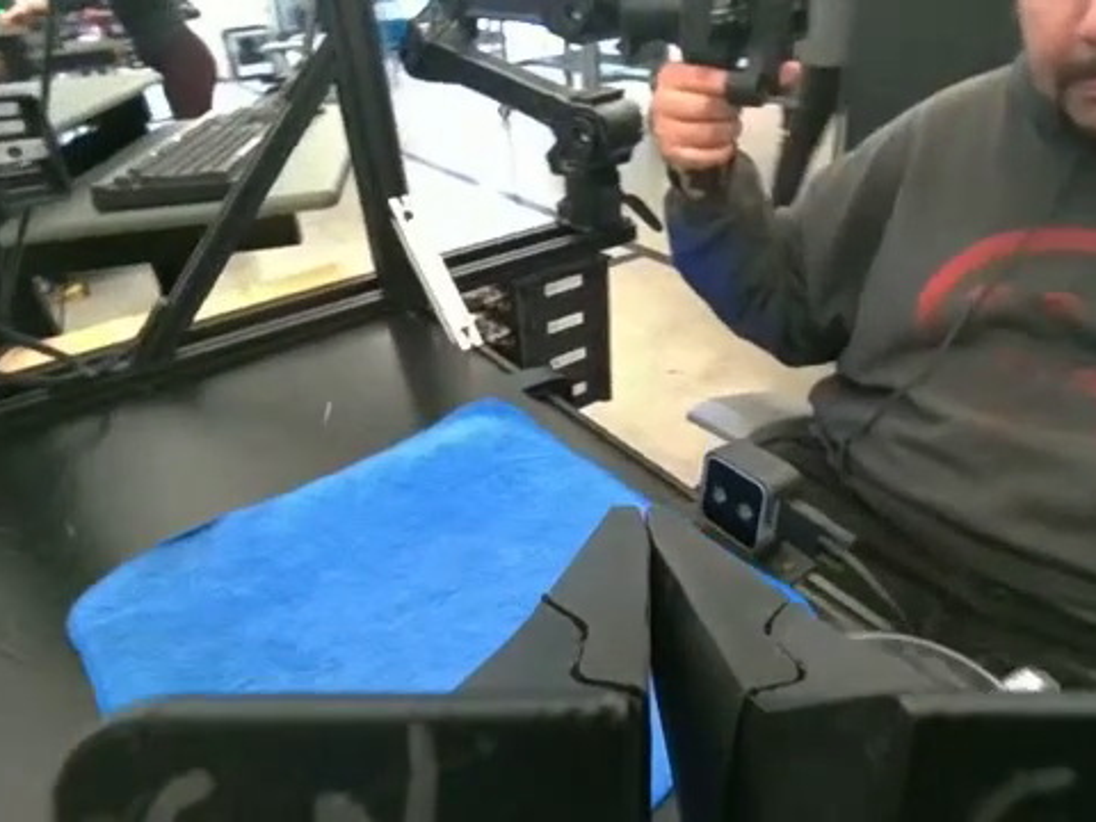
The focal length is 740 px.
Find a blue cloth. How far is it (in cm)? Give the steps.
Location: (359, 585)
Endpoints: (101, 710), (613, 478)
Size in the image = sqrt((613 - 101)**2 + (710 - 478)**2) = 562 px
Real size ~ 27.5 cm
Distance from the camera = focal length * real size / size in the image = 740 * 27.5 / 562 = 36.2 cm
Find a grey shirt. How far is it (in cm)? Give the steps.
Location: (1035, 281)
Endpoints: (984, 76), (984, 574)
Size in the image = 574 - 76 = 498 px
Real size ~ 46.0 cm
Distance from the camera = focal length * real size / size in the image = 740 * 46.0 / 498 = 68.4 cm
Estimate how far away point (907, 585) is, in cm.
62.3
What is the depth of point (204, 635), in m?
0.36
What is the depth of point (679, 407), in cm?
186.2
